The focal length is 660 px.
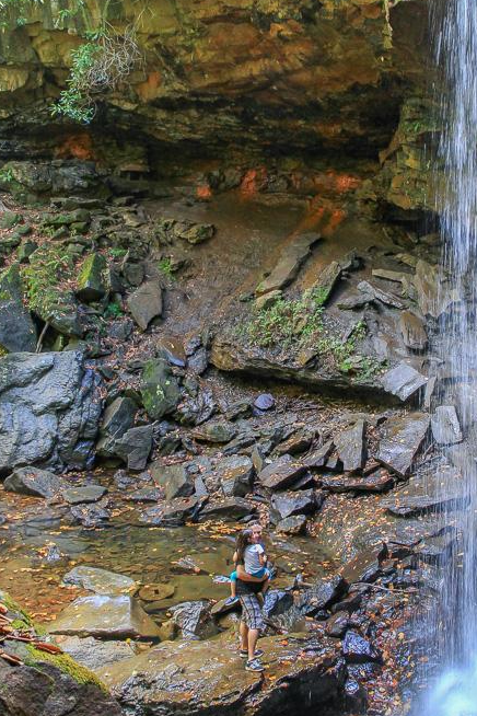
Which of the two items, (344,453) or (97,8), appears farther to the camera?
(97,8)

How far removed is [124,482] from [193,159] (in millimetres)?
9155

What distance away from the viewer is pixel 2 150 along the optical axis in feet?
56.4

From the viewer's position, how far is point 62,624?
7.20m

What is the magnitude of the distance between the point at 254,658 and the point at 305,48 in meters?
9.16

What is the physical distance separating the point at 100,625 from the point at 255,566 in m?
1.83

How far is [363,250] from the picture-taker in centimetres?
1358

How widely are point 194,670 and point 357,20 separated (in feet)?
28.3

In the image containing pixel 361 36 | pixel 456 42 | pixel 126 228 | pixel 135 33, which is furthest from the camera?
pixel 126 228

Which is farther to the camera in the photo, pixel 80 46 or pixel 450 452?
pixel 80 46

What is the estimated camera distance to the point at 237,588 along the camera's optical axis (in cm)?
656

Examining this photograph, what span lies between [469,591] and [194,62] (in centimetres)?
1041

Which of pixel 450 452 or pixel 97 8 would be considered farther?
pixel 97 8

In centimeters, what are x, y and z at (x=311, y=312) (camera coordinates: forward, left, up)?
(1222, -135, 86)

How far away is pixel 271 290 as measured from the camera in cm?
1299

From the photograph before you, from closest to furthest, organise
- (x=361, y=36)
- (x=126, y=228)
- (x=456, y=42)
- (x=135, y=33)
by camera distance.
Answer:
(x=456, y=42) < (x=361, y=36) < (x=135, y=33) < (x=126, y=228)

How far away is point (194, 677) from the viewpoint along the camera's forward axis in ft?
19.4

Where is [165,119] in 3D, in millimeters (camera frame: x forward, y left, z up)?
(15145, 1715, 5589)

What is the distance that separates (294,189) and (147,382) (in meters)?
6.36

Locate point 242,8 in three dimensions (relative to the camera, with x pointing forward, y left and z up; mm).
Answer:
(10374, -52, 5764)

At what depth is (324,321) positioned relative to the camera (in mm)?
12057

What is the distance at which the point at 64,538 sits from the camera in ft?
31.3

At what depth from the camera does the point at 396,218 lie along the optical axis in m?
13.9
